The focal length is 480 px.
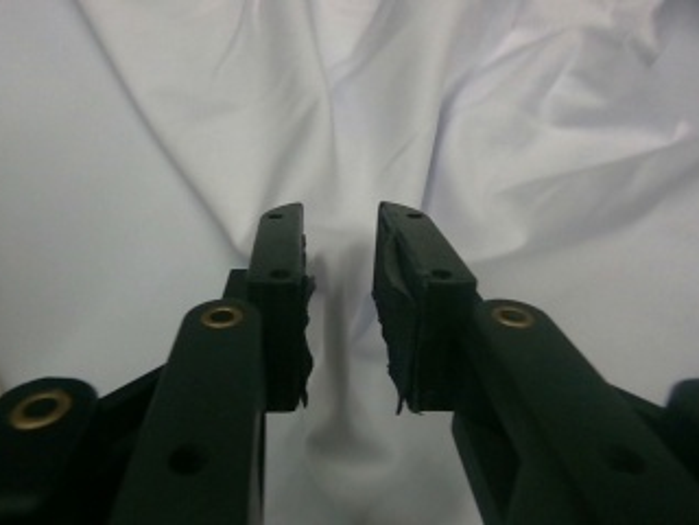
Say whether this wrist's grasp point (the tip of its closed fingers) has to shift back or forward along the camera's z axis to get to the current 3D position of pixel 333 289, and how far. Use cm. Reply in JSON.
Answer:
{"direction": "forward", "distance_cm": 2.7}

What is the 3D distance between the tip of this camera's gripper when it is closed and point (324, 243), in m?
0.037

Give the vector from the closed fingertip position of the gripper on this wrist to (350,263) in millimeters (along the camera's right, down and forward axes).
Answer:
(5, 5, 32)

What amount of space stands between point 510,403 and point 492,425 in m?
0.010

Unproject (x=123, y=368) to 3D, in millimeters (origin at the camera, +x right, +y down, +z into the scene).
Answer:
(-65, 30, 130)

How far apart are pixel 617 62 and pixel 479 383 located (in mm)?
173

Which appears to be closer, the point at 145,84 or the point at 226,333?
the point at 226,333

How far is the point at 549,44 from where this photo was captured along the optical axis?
197mm

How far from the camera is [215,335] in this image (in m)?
0.070

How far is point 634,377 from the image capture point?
0.130 m

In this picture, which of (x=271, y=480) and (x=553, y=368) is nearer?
(x=553, y=368)

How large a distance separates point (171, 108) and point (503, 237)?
0.135m

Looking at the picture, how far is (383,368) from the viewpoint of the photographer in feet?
0.430

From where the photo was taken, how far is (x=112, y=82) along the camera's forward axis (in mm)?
194

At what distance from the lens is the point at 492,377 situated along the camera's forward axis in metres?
0.069

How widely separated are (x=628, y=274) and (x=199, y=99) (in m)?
0.163

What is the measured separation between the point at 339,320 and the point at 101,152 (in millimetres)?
117

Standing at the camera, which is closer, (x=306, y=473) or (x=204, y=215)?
(x=306, y=473)

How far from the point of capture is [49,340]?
0.441 ft

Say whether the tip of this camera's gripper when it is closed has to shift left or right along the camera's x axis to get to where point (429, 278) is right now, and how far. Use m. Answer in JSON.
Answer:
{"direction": "right", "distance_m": 0.018}

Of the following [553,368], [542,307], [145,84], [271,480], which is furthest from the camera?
[145,84]

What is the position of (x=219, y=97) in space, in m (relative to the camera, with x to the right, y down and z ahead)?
(-0.052, -0.067, 0.187)

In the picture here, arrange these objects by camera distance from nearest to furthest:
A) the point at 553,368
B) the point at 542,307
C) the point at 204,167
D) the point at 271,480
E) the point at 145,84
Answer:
1. the point at 553,368
2. the point at 271,480
3. the point at 542,307
4. the point at 204,167
5. the point at 145,84

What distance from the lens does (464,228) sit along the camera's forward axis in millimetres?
152

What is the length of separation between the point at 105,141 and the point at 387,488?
6.19 inches

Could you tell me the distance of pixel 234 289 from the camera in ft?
0.302

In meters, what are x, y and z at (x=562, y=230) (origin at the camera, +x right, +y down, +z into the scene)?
(0.066, -0.010, 0.154)
